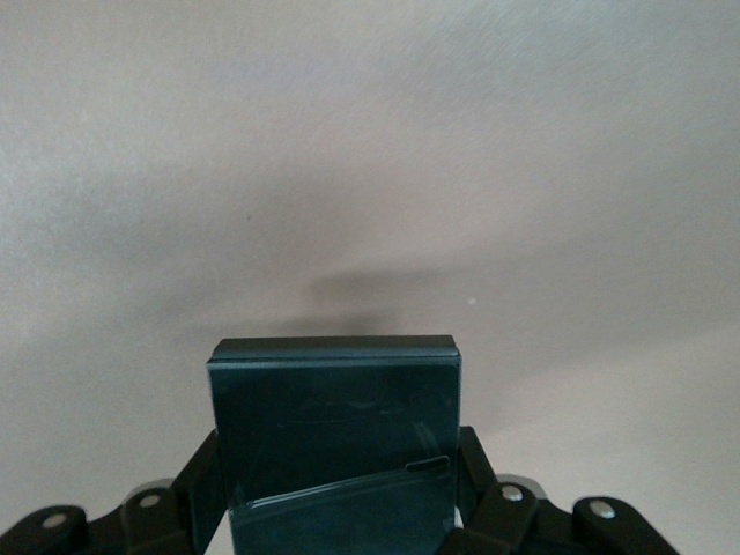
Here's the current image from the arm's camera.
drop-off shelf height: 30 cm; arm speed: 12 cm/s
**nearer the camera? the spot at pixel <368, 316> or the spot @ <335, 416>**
the spot @ <335, 416>

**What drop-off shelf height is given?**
The given drop-off shelf height is 30 cm.

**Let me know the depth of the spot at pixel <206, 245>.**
approx. 17.3 cm

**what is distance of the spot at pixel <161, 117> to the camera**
approx. 15.6 cm

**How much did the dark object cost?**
Can't tell from the photo.

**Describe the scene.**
A dark, glossy rectangular object sits between two black gripper fingers at the bottom of the view. Behind it is a plain, pale grey surface with soft shadows.

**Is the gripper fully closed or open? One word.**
Open

